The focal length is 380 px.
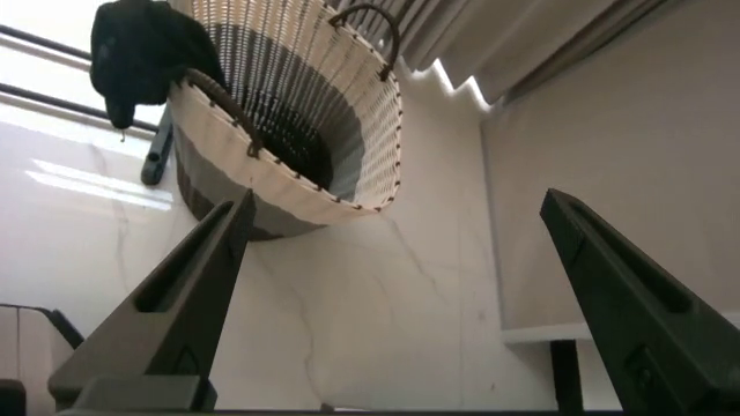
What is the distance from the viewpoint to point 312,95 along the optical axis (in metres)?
0.919

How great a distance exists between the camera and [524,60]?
1260mm

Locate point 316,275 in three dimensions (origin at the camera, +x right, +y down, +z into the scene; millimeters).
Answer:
(-147, 190, 1059)

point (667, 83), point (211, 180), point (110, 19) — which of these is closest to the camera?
point (110, 19)

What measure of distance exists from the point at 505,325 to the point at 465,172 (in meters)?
0.579

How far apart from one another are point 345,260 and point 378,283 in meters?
0.128

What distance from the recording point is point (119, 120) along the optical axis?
0.624m

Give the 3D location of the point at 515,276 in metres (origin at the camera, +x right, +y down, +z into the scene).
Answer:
(0.521, 0.242, 1.320)

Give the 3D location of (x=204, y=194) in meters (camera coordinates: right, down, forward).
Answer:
(-0.346, -0.030, 0.784)

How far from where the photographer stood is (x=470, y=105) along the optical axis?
61.98 inches

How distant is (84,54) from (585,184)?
1400mm

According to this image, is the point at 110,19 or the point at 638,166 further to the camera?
the point at 638,166

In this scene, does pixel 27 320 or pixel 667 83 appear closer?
pixel 27 320

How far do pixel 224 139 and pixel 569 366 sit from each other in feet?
4.566

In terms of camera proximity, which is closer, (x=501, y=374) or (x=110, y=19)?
(x=110, y=19)

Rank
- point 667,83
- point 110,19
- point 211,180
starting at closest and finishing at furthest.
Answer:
point 110,19 < point 211,180 < point 667,83

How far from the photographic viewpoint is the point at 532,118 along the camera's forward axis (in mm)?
1364

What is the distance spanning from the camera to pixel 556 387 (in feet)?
4.388

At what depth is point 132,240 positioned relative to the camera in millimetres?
795

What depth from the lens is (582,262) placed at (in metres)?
0.175

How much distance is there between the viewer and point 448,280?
1.261 meters

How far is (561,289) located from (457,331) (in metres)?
0.350

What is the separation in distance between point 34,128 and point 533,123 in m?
1.435
